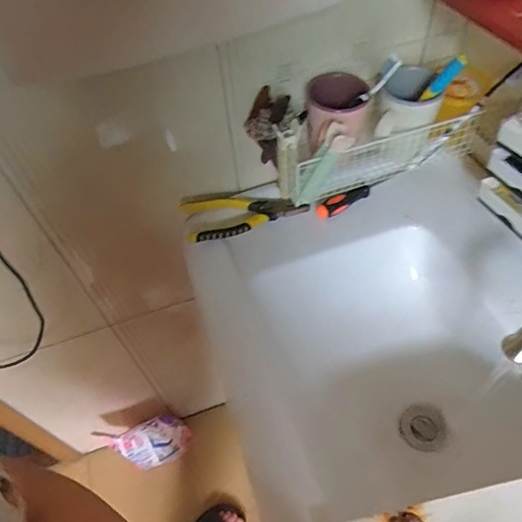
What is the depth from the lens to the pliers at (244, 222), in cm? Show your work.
Edge pixels: (180, 205), (309, 208)
Actual span across the view ≈ 19.3 cm
Apparent span = √((309 - 180)² + (208 - 205)²) = 129 px
Focal length ≈ 430 px
Depth = focal length · actual span / apparent span = 430 · 19.3 / 129 = 64.3 cm
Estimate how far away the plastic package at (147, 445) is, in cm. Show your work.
Edge pixels: (91, 432), (190, 436)
Actual span across the view ≈ 27.1 cm
Apparent span = √((190 - 91)² + (436 - 432)²) = 99 px
Depth = focal length · actual span / apparent span = 430 · 27.1 / 99 = 117.7 cm
